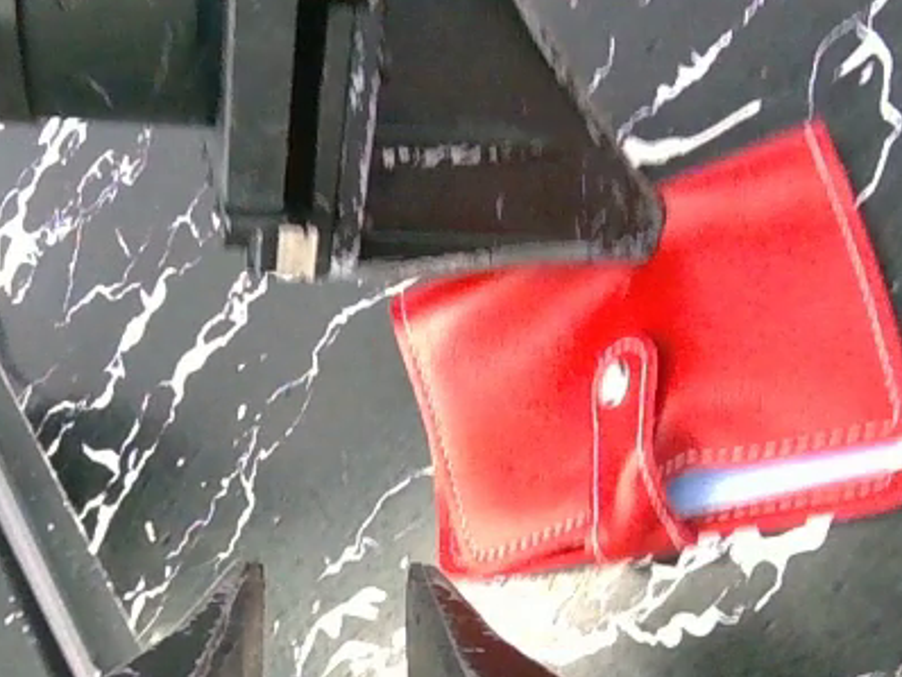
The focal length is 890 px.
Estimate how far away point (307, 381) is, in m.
0.27
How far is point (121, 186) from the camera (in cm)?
33.7
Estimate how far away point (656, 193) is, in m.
0.19
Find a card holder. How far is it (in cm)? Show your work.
Location: (715, 386)
Edges: (421, 401), (890, 309)
Size in the image = √((890 - 421)² + (401 - 309)²) = 478 px
Physical size ≈ 10.3 cm
Depth = focal length · physical size / size in the image = 890 · 10.3 / 478 = 19.2 cm
